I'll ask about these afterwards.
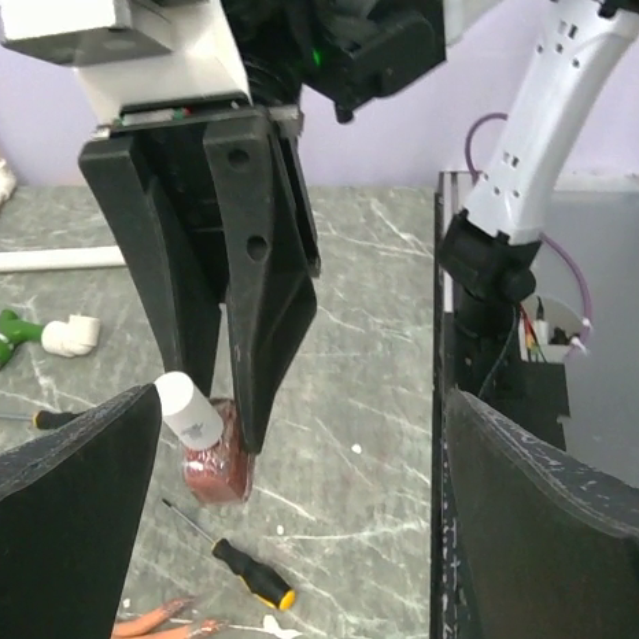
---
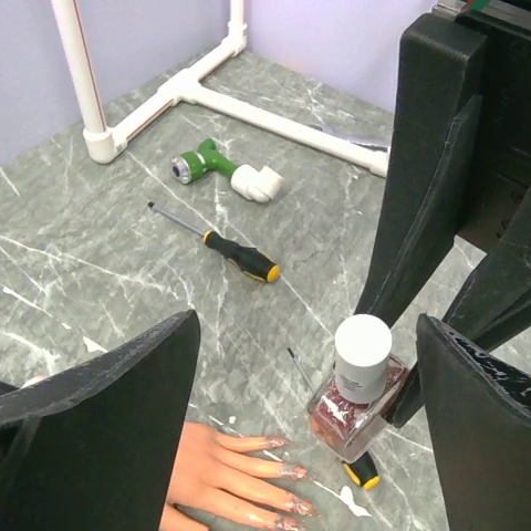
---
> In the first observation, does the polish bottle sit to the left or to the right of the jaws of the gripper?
Left.
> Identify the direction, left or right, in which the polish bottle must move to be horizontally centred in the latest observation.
Left.
